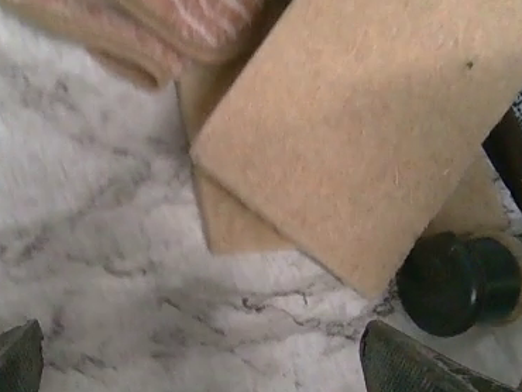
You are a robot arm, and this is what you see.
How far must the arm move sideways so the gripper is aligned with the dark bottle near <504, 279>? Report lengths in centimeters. 12.0 cm to the right
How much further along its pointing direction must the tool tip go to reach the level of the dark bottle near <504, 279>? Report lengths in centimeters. 5.4 cm
